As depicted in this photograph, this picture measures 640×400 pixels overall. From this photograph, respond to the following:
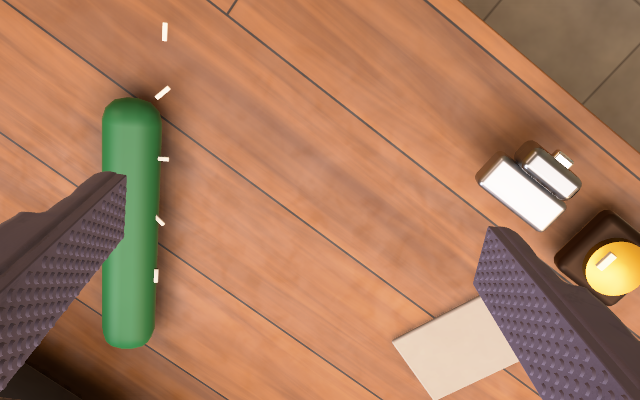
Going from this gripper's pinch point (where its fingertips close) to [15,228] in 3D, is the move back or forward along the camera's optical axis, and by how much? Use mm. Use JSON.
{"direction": "back", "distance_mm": 64}

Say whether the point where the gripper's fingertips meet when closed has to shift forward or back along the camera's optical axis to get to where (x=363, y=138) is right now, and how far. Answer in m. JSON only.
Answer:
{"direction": "forward", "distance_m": 0.401}

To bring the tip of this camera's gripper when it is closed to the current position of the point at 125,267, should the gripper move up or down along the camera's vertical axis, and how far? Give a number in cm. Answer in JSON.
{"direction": "down", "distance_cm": 6.2}

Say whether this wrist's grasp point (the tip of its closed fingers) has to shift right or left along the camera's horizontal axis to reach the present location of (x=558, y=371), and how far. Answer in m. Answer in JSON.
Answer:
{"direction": "right", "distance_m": 0.065}

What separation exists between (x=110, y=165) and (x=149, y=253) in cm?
10.9

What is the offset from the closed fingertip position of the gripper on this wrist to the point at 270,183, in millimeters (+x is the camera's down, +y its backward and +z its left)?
(-29, -427, 50)

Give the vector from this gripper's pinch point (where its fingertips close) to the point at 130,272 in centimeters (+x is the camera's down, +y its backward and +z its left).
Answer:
(6.8, -42.4, 20.3)

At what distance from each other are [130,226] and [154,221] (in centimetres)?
2.6

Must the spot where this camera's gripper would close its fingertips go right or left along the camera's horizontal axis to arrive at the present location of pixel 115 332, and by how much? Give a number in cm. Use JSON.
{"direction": "left", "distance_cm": 22.9}

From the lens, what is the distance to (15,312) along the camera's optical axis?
124mm

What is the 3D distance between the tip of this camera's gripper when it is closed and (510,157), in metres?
0.395

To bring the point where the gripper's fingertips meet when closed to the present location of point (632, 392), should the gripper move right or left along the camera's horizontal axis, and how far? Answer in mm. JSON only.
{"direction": "right", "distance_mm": 69}

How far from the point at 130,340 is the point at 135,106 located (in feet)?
0.891

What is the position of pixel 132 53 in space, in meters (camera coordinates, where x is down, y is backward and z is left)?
(-0.153, -0.600, 0.195)

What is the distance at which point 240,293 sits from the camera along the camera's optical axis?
26.98 inches

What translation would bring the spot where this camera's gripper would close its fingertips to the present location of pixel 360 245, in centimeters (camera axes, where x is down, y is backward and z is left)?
(4.0, -44.3, -5.1)

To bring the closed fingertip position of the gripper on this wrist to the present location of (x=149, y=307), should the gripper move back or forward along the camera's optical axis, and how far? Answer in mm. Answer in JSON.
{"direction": "forward", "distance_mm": 455}

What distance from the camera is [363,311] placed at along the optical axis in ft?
2.228

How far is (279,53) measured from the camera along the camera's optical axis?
0.587 meters

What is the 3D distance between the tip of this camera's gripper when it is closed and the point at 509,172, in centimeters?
37.9
